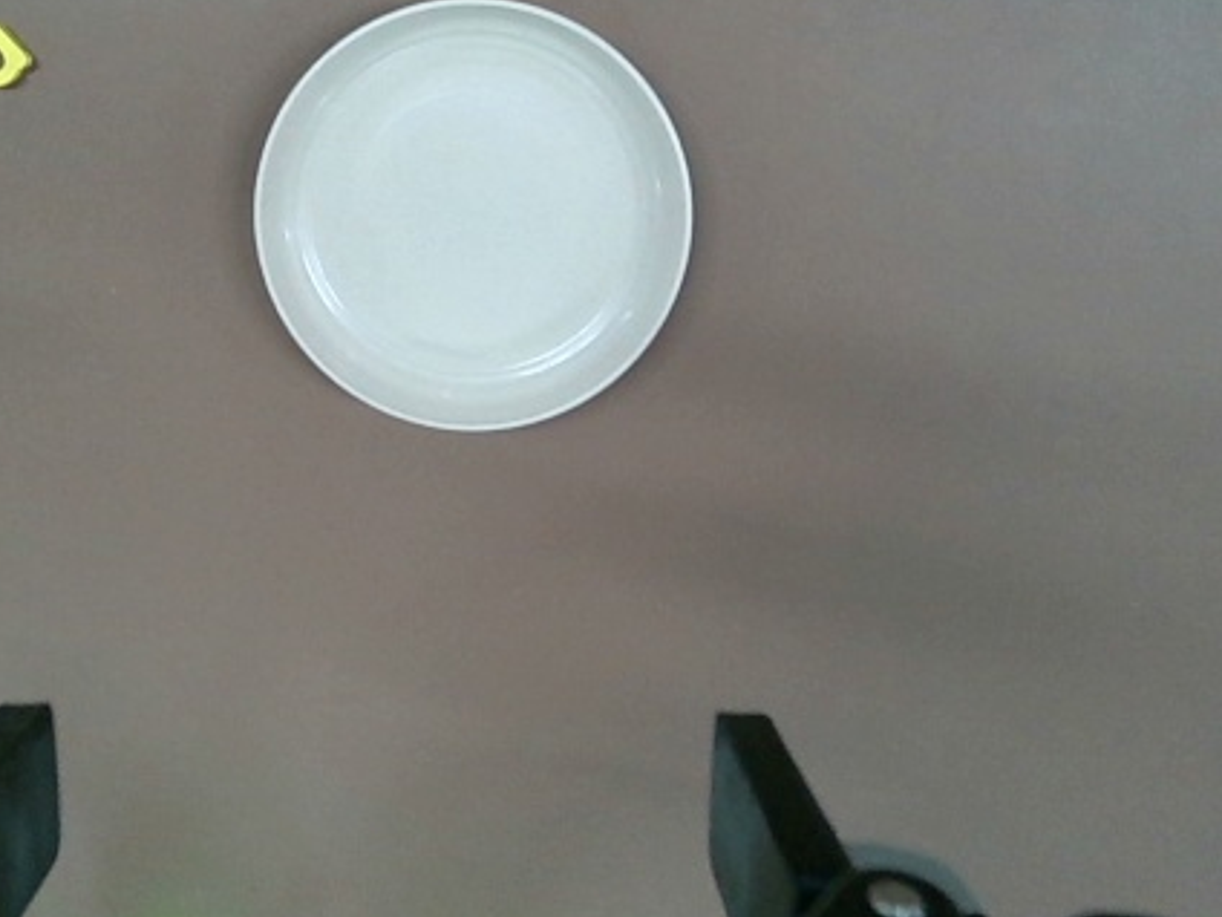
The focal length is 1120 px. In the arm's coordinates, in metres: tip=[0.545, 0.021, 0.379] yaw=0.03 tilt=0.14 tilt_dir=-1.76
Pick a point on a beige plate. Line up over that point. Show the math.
Beige plate: pixel (476, 211)
Where the gripper would land: (461, 256)
Gap right in the picture ≈ 0.008 m
Gap up in the picture ≈ 0.022 m
Picture right, in the arm's axes = (cos(yaw), sin(yaw)) = (cos(0.03), sin(0.03)) = (1.000, 0.030)
Picture up, in the arm's axes = (-sin(yaw), cos(yaw)) = (-0.030, 1.000)
Move = gap right · picture right + gap up · picture up = 0.008 · (1.000, 0.030) + 0.022 · (-0.030, 1.000) = (0.007, 0.022) m
Target = tip + move = (0.545, 0.021) + (0.007, 0.022) = (0.552, 0.043) m
Length of the move = √(0.007² + 0.022²) = 0.023 m
Lined up before the move (within 0.02 m)? 0.023 ≥ 0.02, so no
